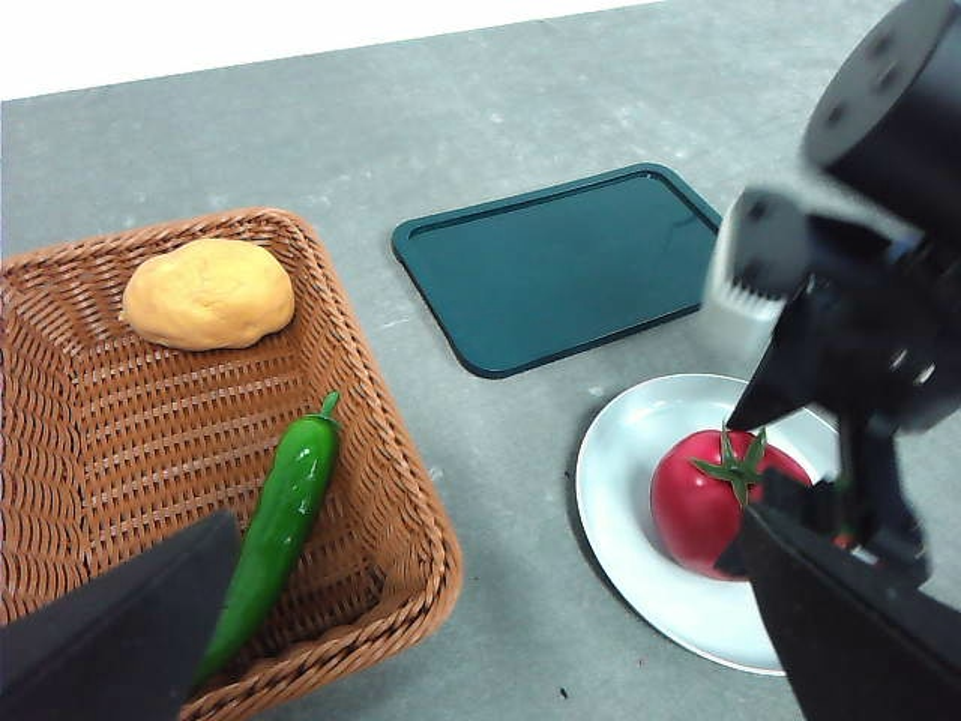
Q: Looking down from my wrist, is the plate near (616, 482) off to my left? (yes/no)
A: No.
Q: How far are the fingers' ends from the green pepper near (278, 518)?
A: 24.4 cm.
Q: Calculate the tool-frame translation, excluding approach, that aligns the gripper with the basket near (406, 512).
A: 4.2 cm left, then 11.3 cm down.
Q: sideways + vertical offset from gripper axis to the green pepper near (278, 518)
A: 10.6 cm left, then 12.0 cm down.
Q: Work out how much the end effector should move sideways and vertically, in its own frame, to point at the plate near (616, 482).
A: 7.4 cm right, then 14.1 cm down.
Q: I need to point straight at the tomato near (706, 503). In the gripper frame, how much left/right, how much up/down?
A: 10.7 cm right, then 11.8 cm down.
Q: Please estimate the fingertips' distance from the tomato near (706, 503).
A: 25.1 cm.
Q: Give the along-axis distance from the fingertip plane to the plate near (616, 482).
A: 25.3 cm.
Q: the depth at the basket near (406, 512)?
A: 32.9 cm.
